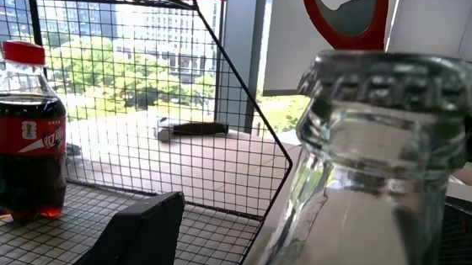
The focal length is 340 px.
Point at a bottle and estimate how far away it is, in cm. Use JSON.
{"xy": [32, 112], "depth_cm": 27.4}
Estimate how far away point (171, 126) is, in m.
0.616
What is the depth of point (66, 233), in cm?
28.9
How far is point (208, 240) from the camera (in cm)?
30.1
